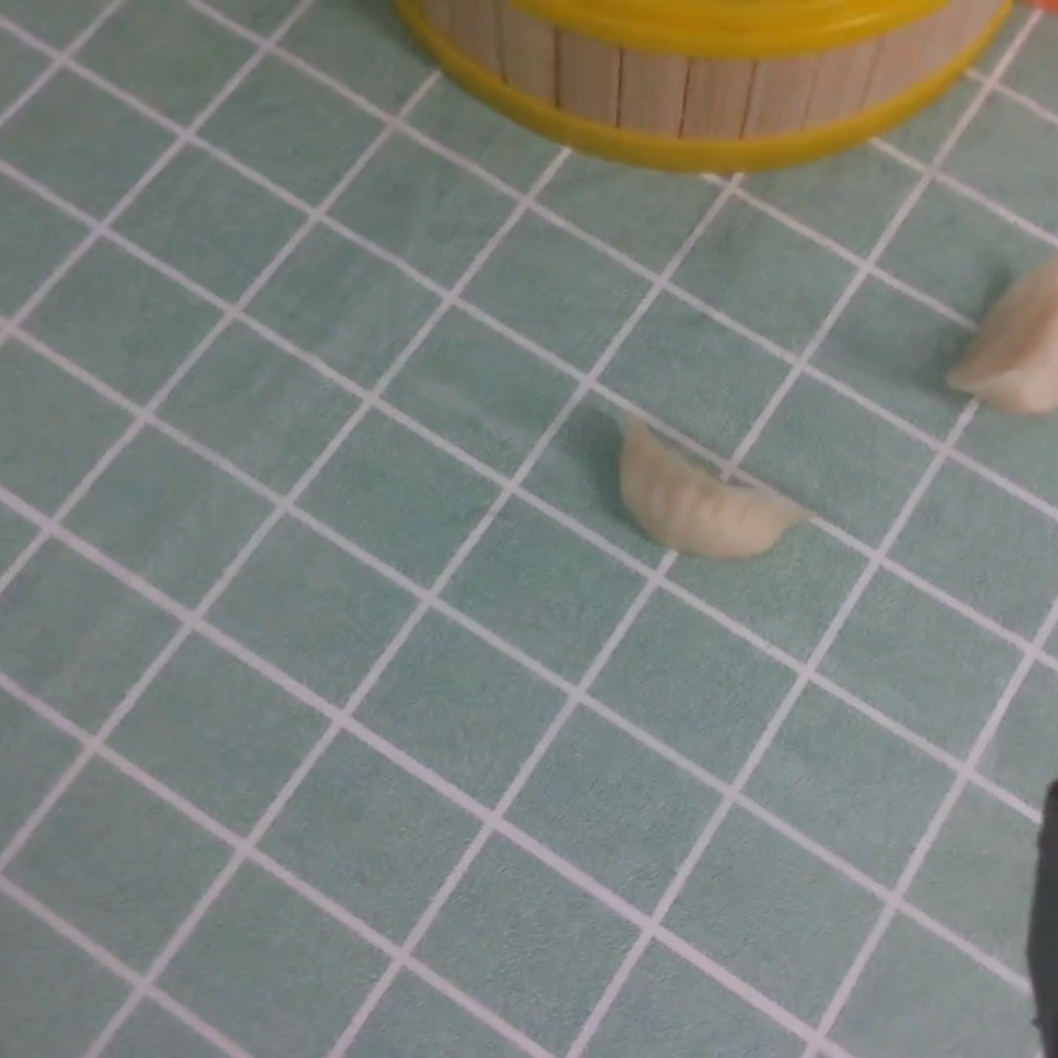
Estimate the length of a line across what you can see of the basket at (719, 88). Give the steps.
Actual size: about 15.0 cm
Edge pixels: (462, 85), (949, 85)
Size in pixels = 949 - 462 = 487 px
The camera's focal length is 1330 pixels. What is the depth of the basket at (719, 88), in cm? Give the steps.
Depth = focal length * actual size / size in pixels = 1330 * 15.0 / 487 = 41.0 cm
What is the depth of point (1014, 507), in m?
0.378
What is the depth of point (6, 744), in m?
0.348
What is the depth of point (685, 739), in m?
0.353
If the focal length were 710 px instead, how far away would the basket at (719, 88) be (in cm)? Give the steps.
Depth = focal length * actual size / size in pixels = 710 * 15.0 / 487 = 21.9 cm
